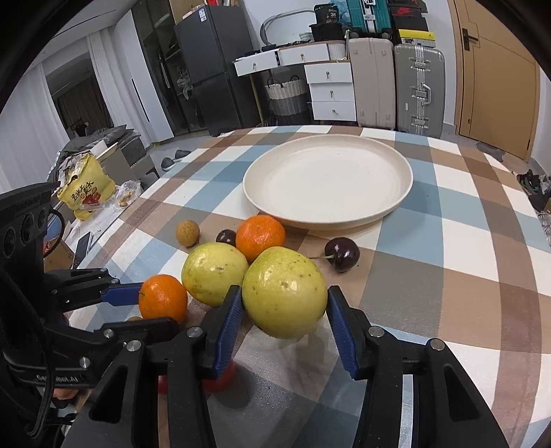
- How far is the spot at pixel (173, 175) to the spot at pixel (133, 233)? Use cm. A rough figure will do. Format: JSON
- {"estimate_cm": 18}
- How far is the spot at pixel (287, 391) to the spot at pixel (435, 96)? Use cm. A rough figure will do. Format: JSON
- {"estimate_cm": 176}
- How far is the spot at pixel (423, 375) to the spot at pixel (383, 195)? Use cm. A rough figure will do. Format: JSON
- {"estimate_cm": 22}
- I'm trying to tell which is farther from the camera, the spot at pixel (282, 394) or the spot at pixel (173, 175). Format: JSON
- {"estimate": "spot at pixel (173, 175)"}
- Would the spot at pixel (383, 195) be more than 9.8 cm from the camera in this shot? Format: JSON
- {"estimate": true}
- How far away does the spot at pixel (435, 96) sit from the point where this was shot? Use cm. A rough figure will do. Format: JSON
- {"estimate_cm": 100}
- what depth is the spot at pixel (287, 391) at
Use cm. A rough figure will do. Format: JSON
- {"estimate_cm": 12}
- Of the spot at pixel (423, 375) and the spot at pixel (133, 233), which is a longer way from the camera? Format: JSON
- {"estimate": "spot at pixel (133, 233)"}
